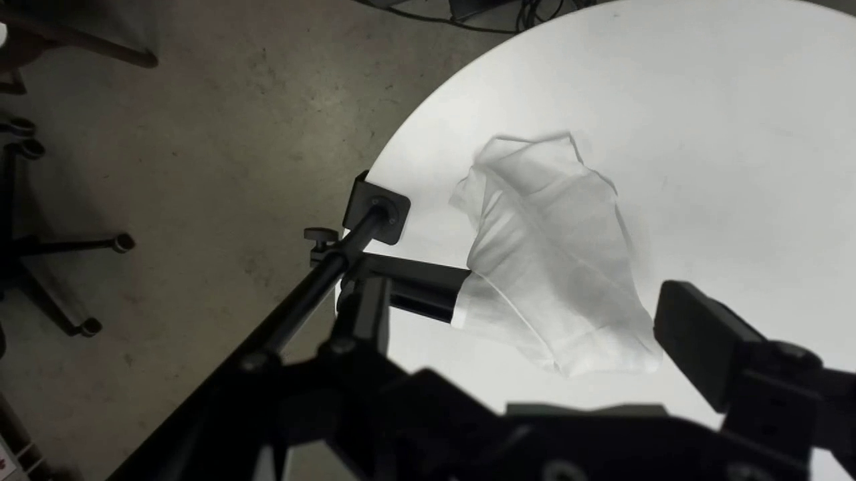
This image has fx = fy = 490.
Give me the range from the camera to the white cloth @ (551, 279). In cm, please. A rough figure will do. It's 46 cm away.
